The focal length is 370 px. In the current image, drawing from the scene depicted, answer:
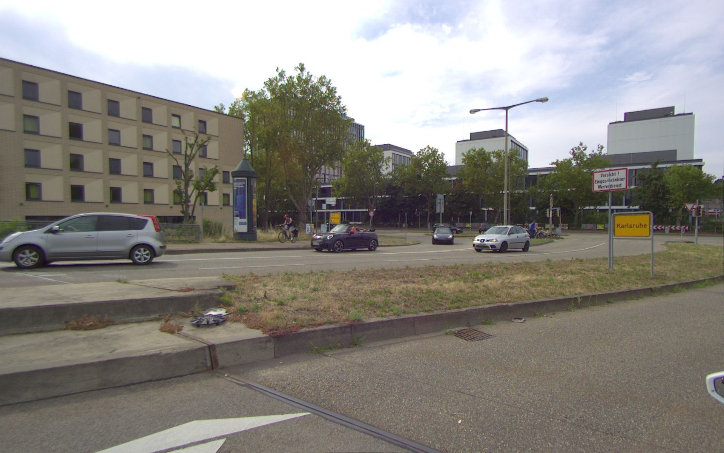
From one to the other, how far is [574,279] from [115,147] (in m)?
42.2

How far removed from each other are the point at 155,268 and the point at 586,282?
10324mm

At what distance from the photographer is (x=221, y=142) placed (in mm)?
46662

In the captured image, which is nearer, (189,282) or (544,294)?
(189,282)

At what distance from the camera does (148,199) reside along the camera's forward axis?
39.7 meters

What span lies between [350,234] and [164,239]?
9247mm

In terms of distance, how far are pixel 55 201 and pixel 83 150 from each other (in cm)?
512

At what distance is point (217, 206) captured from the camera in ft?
152

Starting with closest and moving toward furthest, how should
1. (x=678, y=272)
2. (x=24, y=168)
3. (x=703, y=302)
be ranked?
1. (x=703, y=302)
2. (x=678, y=272)
3. (x=24, y=168)

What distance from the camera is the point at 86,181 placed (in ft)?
115

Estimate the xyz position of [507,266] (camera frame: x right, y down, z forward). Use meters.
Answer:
(3.73, 0.94, 9.67)

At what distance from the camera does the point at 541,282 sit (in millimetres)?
7842

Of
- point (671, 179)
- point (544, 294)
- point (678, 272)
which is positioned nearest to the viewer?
point (544, 294)

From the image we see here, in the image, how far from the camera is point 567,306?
22.8 ft

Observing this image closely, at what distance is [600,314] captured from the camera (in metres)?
6.34

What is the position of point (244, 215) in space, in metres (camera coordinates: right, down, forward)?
(-7.86, -0.86, 24.20)

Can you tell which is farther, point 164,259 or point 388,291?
point 164,259

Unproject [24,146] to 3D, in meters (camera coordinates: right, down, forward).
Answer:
(-29.02, -6.79, 31.67)

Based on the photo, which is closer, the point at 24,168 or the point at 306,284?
the point at 306,284

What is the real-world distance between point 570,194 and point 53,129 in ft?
213

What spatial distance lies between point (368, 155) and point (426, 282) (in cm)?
7449

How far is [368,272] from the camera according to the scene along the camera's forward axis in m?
7.62

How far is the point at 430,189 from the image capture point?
70.9 meters
